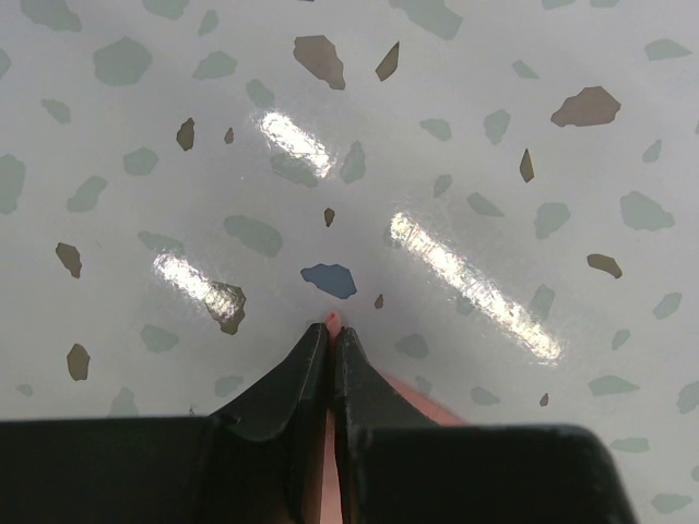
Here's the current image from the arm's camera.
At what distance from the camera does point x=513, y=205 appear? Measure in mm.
145 mm
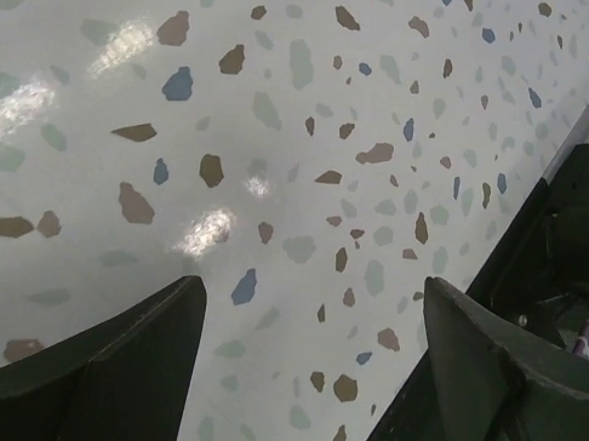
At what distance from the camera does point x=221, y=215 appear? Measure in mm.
235 mm
